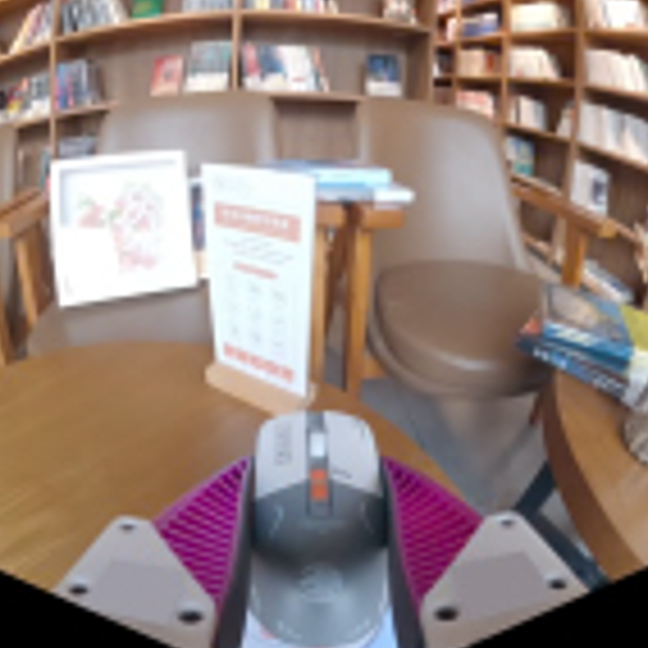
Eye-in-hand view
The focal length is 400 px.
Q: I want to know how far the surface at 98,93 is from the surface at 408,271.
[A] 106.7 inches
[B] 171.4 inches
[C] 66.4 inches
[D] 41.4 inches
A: [C] 66.4 inches
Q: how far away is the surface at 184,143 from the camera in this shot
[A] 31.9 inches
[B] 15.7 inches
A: [A] 31.9 inches
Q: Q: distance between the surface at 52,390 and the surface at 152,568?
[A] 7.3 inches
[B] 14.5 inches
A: [B] 14.5 inches
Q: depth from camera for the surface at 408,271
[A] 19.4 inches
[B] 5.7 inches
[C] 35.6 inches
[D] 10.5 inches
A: [C] 35.6 inches
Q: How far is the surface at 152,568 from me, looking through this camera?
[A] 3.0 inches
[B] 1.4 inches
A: [A] 3.0 inches
